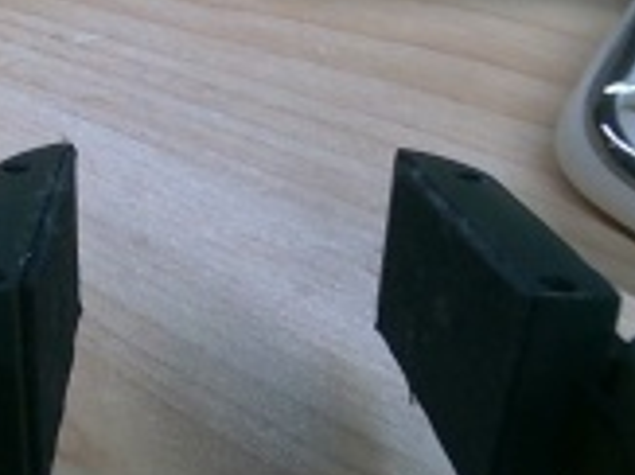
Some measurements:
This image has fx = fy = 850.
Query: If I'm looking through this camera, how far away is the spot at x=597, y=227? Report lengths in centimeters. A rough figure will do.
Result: 14 centimeters
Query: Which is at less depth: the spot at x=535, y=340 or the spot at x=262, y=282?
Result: the spot at x=535, y=340
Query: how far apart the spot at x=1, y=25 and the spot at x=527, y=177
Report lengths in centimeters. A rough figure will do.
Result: 10 centimeters
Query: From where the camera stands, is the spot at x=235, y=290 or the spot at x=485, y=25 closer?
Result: the spot at x=235, y=290
